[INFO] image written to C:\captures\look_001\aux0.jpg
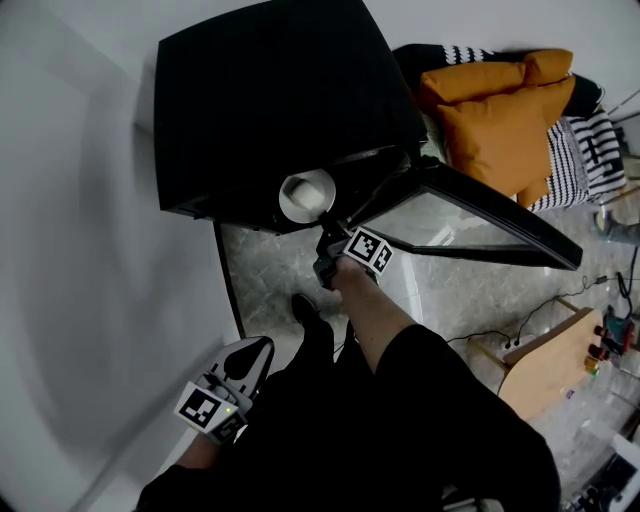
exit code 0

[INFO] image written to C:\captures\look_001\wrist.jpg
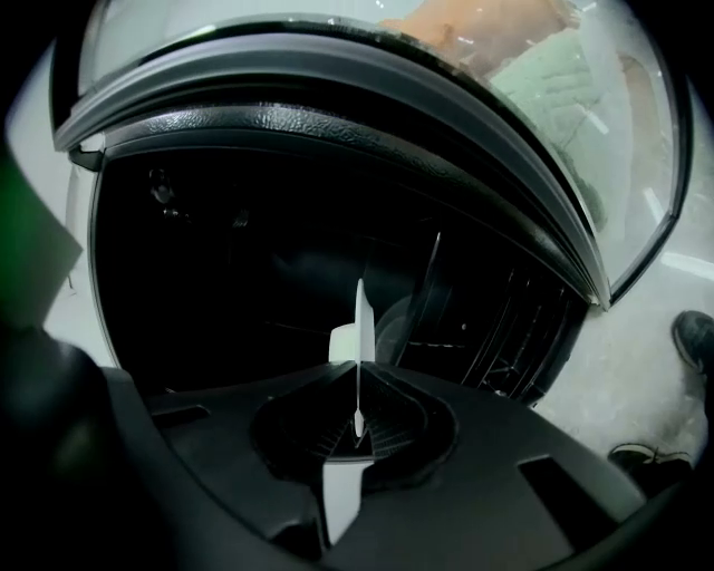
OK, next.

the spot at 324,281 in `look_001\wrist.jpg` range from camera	34.9 cm
